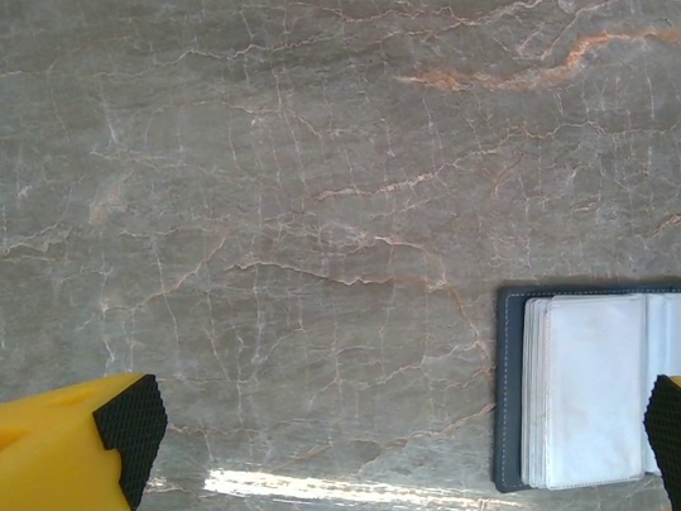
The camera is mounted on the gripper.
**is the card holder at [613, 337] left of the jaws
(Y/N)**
N

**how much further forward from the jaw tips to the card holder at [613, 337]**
approx. 13.5 cm

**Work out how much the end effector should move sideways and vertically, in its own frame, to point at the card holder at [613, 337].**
right by 10.8 cm / down by 9.6 cm

